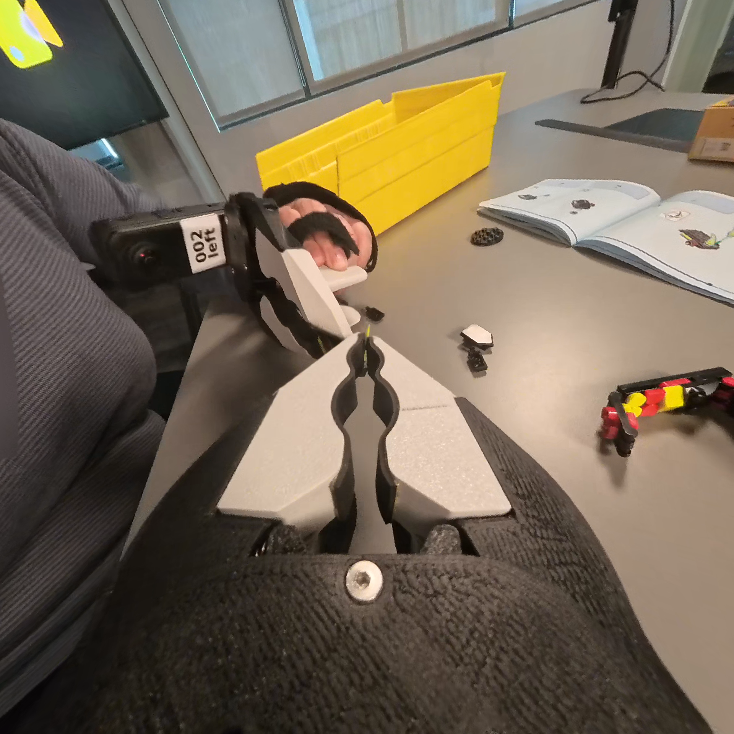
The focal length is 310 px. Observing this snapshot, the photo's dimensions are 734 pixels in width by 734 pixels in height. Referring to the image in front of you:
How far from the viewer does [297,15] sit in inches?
78.69

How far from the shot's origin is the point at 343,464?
7.5 centimetres

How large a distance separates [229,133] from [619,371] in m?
2.931

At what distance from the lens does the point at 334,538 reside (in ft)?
0.519

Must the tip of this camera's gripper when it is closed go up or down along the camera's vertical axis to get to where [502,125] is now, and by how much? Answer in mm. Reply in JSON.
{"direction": "up", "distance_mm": 449}

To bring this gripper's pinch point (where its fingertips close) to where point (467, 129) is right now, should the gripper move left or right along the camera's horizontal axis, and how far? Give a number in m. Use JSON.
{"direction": "right", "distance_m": 0.130}

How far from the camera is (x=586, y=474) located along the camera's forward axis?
15.0 cm

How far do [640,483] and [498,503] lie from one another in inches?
4.98

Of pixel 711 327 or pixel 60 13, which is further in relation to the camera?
pixel 60 13

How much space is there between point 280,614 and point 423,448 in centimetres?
4.5

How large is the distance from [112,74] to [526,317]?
4.951 ft

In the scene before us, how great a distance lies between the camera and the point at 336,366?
0.111 m

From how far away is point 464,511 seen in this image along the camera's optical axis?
6.4cm

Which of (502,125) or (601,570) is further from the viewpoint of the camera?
(502,125)

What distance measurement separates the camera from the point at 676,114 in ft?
1.388

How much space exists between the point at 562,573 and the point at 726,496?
142 millimetres

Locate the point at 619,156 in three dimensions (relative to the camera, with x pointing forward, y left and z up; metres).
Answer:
(0.380, -0.312, 0.260)

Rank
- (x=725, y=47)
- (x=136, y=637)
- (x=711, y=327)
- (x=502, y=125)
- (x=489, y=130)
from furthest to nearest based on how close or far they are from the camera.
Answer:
(x=725, y=47) → (x=502, y=125) → (x=489, y=130) → (x=711, y=327) → (x=136, y=637)

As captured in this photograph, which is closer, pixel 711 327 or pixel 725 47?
pixel 711 327

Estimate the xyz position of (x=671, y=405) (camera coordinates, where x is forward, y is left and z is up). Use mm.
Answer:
(152, -150, -19)

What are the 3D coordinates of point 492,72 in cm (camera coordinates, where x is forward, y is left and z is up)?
(233.0, -94.7, 223.1)

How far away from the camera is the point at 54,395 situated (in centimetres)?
22.2

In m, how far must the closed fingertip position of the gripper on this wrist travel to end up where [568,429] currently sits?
0.120

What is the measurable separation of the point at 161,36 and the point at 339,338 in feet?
9.744

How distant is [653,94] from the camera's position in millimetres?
503

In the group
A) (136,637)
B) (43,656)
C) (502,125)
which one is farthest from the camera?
(502,125)

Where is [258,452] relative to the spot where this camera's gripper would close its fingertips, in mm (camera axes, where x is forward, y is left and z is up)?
(-76, 27, -35)
